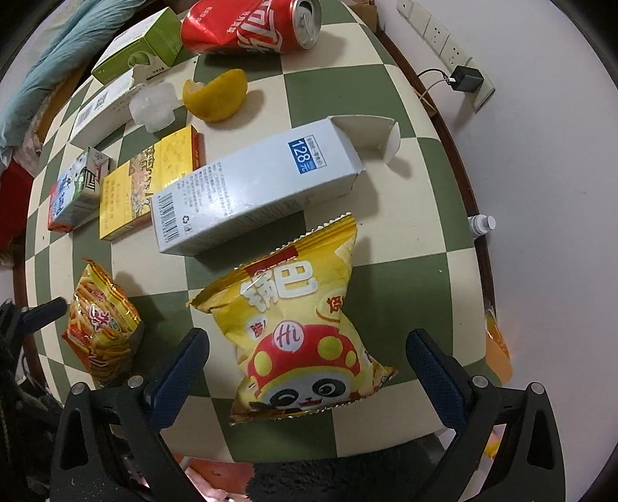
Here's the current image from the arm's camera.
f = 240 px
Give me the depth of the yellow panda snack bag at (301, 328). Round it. Roughly 3 inches.
